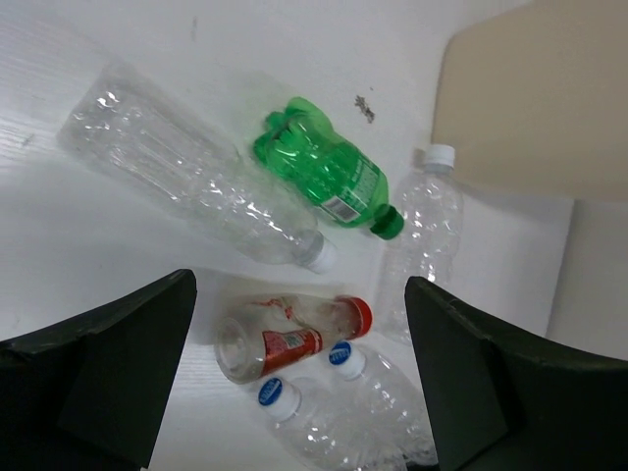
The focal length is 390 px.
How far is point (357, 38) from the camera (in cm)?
36.1
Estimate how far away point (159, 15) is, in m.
0.26
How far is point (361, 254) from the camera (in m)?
0.40
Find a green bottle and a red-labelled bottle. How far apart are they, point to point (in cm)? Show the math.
Green bottle: at (324, 177), depth: about 29.6 cm
Red-labelled bottle: at (285, 339), depth: about 28.2 cm
Gap across the image: about 12.4 cm
Depth gap = 29.6 - 28.2 = 1.4 cm
Distance = sqrt(gap across the image^2 + depth gap^2) = sqrt(12.4^2 + 1.4^2) = 12.5 cm
